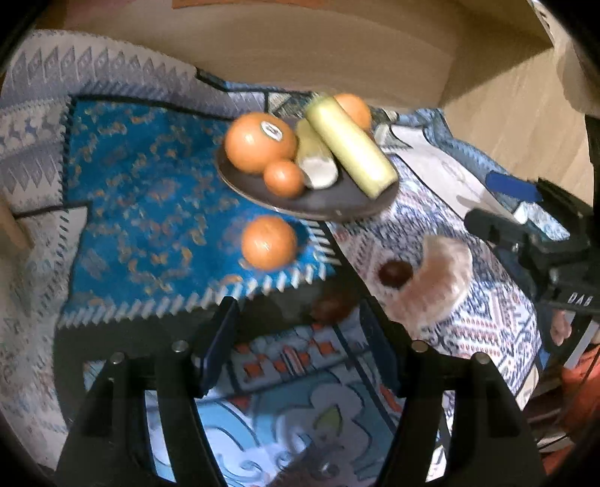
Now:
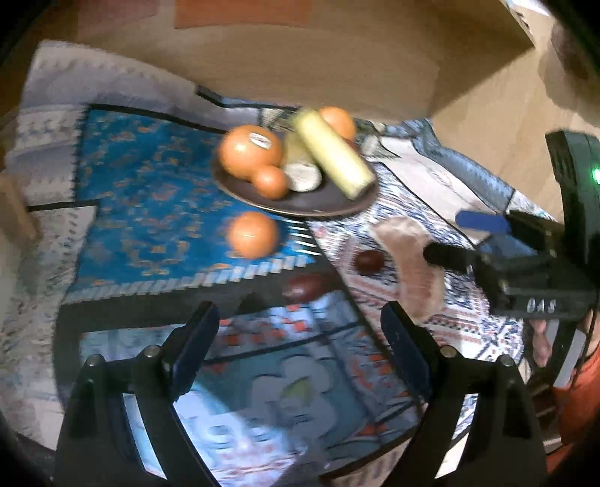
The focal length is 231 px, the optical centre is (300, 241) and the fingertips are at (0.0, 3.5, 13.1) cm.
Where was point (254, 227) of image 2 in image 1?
[268, 231]
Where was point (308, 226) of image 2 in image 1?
[327, 230]
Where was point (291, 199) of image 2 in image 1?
[306, 198]
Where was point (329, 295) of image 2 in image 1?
[354, 310]
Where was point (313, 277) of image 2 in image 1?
[336, 291]
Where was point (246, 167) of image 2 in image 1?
[257, 161]
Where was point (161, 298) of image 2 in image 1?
[167, 321]
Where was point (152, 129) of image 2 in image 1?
[146, 119]
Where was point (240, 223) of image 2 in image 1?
[251, 227]
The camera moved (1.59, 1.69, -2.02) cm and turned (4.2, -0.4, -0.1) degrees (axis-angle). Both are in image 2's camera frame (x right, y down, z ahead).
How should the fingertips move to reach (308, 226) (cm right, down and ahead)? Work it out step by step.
In image 1: (327, 230)
Lens distortion: small
With the camera's turn undone = (327, 230) rotated by (-4.2, 0.4, 0.1) degrees = (329, 247)
Disparity in x = 329 - 308 = 21 px
Pixels from centre = 329 - 300 = 29 px
Depth = (focal length * move right - pixels from centre * move ahead) / disparity = (231 * 1.59 - 29 * (-2.02)) / 21 = (367.29 - (-58.58)) / 21 = 425.87 / 21 = 20.3 cm
Right of the camera = (x - centre x) * depth / focal length = (308 - 300) * 20.3 / 231 = 0.7 cm
Down from the camera = (y - centre y) * depth / focal length = (226 - 241) * 20.3 / 231 = -1.3 cm
From the fingertips = (right, down, depth) - fingertips = (0.7, -1.3, 20.3) - (0.0, 3.5, 13.1) = (0.7, -4.8, 7.2) cm
If I closed now, would that point be between the fingertips? no
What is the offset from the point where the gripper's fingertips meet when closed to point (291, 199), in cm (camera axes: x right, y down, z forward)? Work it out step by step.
In image 1: (306, 198)
Lens distortion: small
With the camera's turn undone = (306, 198) rotated by (-4.2, 0.4, 0.1) degrees = (308, 215)
Disparity in x = 308 - 291 = 17 px
Pixels from centre = 308 - 300 = 8 px
Depth = (focal length * move right - pixels from centre * move ahead) / disparity = (231 * 1.59 - 8 * (-2.02)) / 17 = (367.29 - (-16.16)) / 17 = 383.45 / 17 = 22.6 cm
Right of the camera = (x - centre x) * depth / focal length = (291 - 300) * 22.6 / 231 = -0.9 cm
Down from the camera = (y - centre y) * depth / focal length = (199 - 241) * 22.6 / 231 = -4.1 cm
From the fingertips = (right, down, depth) - fingertips = (-0.9, -4.1, 22.6) - (0.0, 3.5, 13.1) = (-0.9, -7.6, 9.5) cm
If I closed now, would that point be between the fingertips? no
